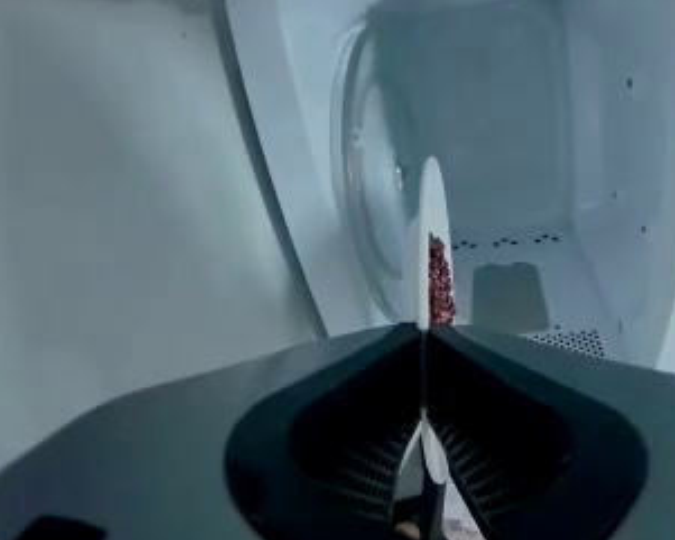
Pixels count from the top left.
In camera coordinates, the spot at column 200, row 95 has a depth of 13.3 cm.
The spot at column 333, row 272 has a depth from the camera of 19.5 cm.
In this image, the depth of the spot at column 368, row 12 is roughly 18.9 cm.
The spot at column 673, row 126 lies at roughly 10.9 cm from the camera.
